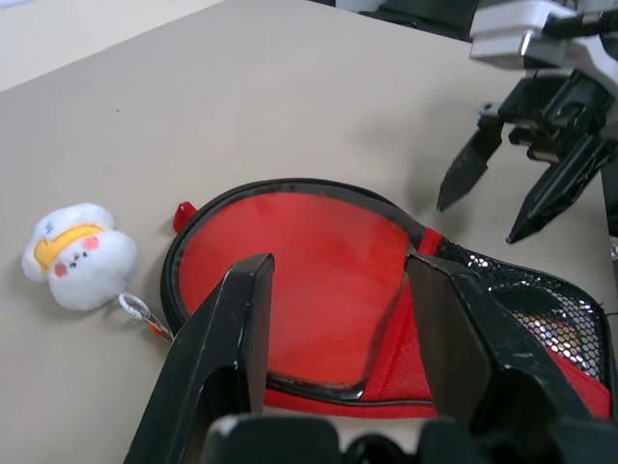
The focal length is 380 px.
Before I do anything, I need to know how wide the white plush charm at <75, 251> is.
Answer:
Maybe 6.6 centimetres.
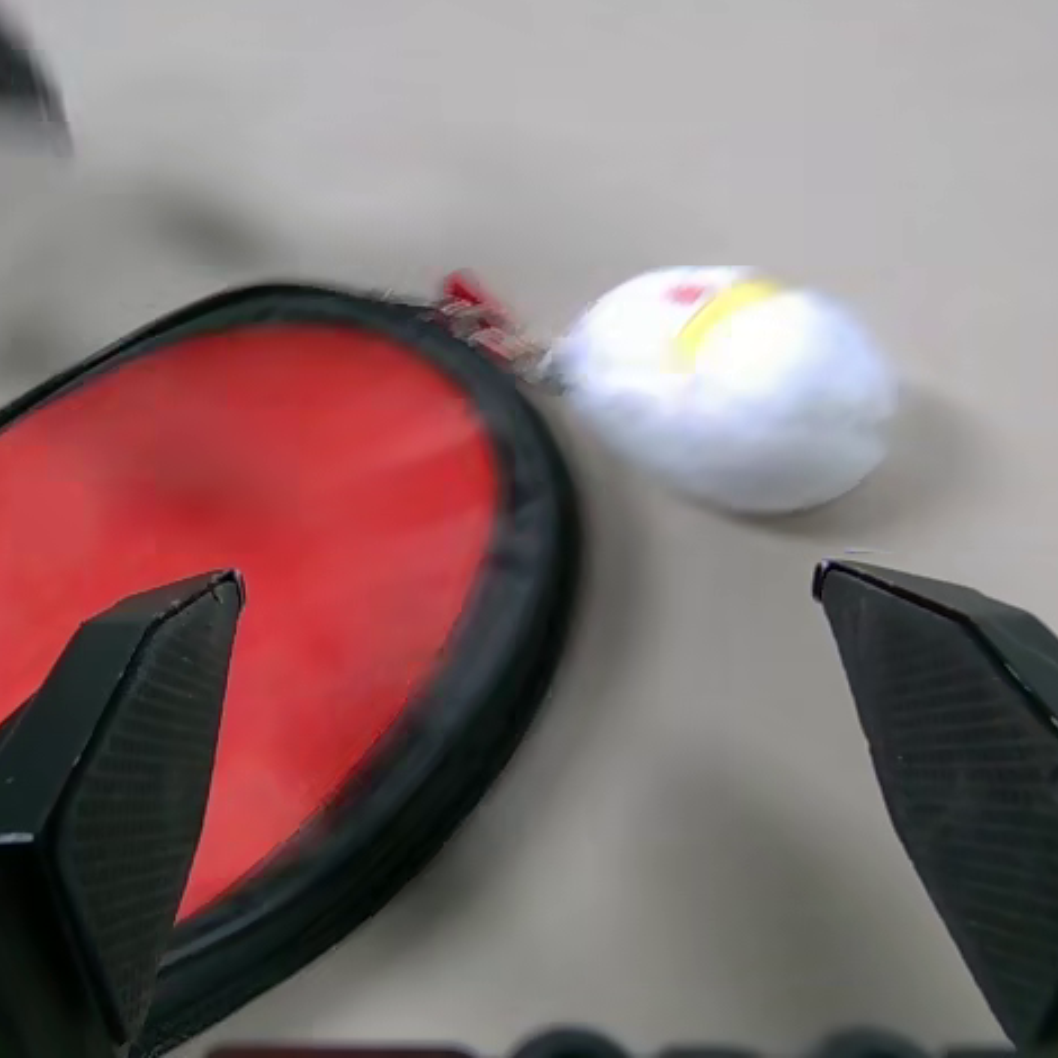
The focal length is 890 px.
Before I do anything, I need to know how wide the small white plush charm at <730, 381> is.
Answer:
Maybe 4.4 centimetres.
